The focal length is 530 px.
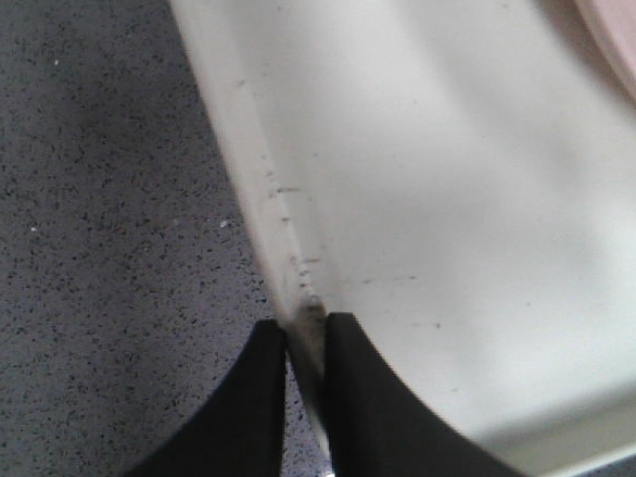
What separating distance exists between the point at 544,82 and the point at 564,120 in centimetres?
1.0

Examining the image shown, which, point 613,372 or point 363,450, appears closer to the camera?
point 363,450

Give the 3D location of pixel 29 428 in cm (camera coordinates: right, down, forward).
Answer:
(-14.1, 9.3, 26.5)

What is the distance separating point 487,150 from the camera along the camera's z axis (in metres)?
0.13

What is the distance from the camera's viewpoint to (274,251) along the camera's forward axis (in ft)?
0.43

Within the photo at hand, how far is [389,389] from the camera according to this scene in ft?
0.28

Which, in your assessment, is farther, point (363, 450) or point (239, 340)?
point (239, 340)

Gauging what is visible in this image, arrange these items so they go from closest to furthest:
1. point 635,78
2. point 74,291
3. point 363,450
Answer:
point 363,450, point 635,78, point 74,291

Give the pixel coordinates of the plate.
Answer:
[630, 34]

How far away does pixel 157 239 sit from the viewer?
0.27 meters

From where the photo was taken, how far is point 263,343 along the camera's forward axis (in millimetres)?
100

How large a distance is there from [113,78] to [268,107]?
0.574 ft

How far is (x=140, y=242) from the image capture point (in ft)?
0.88

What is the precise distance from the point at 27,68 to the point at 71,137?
0.04m

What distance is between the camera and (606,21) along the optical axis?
11.1 cm

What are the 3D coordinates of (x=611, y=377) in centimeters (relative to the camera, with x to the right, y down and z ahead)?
(6.9, 3.3, 13.2)

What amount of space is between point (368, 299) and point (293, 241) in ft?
0.08

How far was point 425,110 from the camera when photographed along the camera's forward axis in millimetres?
128
